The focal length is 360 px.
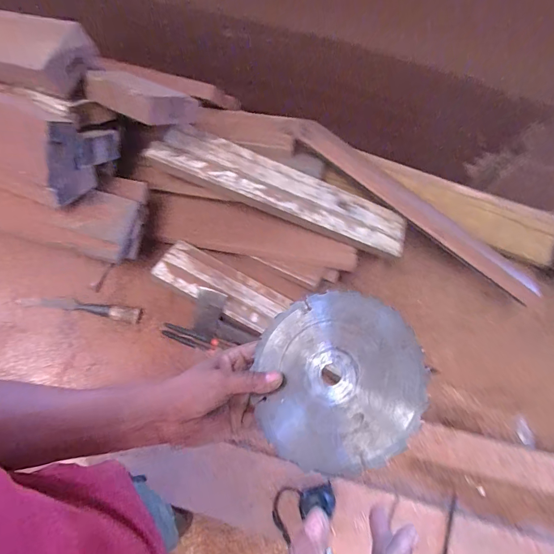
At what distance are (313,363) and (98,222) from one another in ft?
2.07

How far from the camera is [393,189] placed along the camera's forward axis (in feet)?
3.61

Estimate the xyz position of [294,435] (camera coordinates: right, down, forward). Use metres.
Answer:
(0.016, 0.145, 0.327)

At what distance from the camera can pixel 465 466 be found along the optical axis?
0.78 metres

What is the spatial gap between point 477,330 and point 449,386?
199mm

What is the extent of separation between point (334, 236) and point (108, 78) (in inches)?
22.68

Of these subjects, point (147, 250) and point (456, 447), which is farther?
point (147, 250)

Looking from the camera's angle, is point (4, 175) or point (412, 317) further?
point (412, 317)

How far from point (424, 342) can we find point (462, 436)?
30.2cm

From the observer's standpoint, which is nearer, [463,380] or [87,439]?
[87,439]

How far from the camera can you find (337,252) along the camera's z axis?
0.90 meters

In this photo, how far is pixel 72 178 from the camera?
2.348 feet

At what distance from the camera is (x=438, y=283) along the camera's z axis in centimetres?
109.5

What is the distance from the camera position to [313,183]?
0.88 m

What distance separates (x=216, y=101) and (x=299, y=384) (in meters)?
1.01

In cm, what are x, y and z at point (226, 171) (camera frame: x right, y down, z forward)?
(-11.9, -24.6, 83.7)

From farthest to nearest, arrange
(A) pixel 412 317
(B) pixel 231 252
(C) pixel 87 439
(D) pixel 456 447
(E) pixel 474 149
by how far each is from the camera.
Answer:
(E) pixel 474 149, (A) pixel 412 317, (B) pixel 231 252, (D) pixel 456 447, (C) pixel 87 439

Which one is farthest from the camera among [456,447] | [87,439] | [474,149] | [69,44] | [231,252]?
[474,149]

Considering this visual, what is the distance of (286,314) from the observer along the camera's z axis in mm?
384

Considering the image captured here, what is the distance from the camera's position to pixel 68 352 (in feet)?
2.66

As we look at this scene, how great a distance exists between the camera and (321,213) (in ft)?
2.82

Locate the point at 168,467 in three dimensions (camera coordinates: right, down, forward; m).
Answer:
(-0.208, 0.367, 0.690)

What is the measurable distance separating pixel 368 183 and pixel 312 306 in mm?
810
